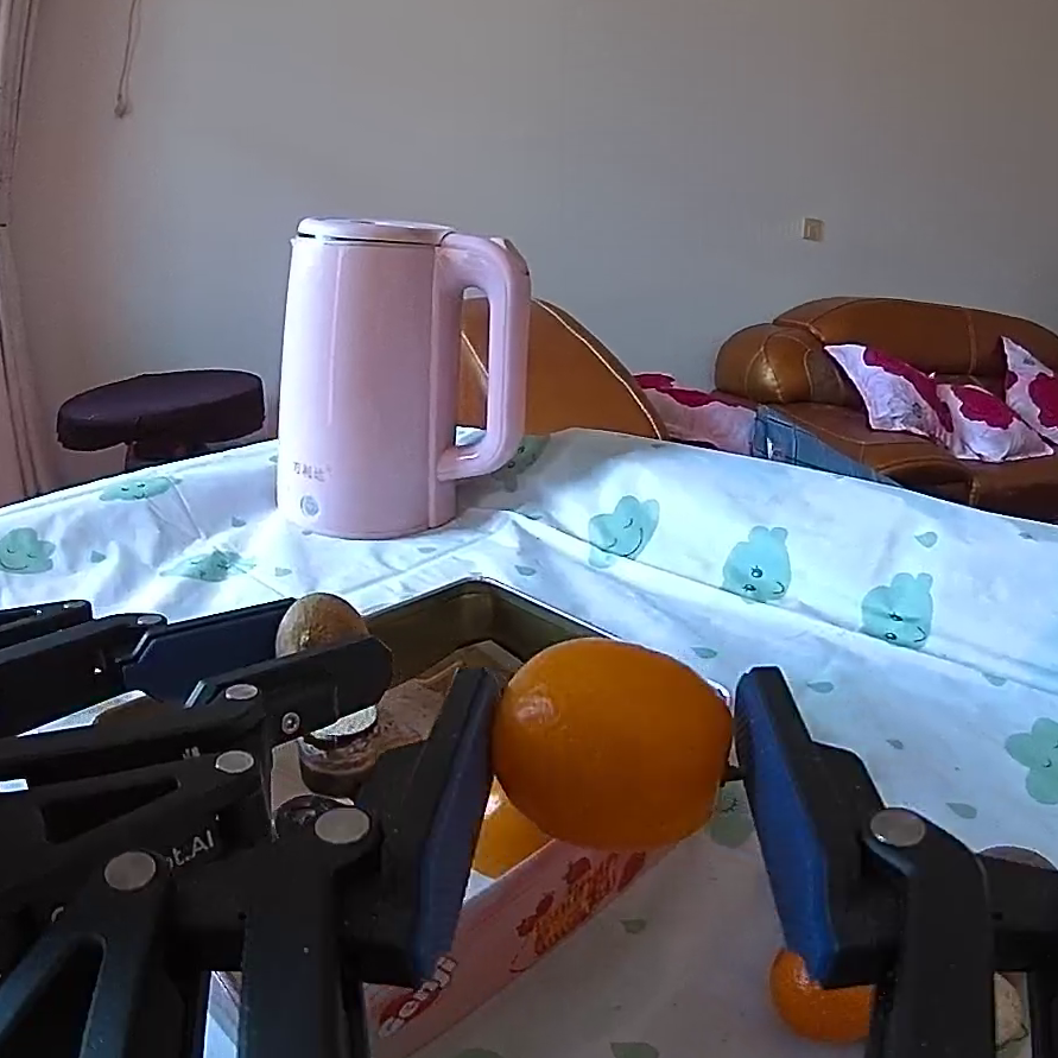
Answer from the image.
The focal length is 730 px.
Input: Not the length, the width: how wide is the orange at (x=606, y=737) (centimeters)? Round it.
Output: 4
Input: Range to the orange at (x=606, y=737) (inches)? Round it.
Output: 4
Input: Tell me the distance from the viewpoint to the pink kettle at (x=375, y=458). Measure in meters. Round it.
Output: 0.48
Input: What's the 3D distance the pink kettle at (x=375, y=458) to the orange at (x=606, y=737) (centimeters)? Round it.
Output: 41
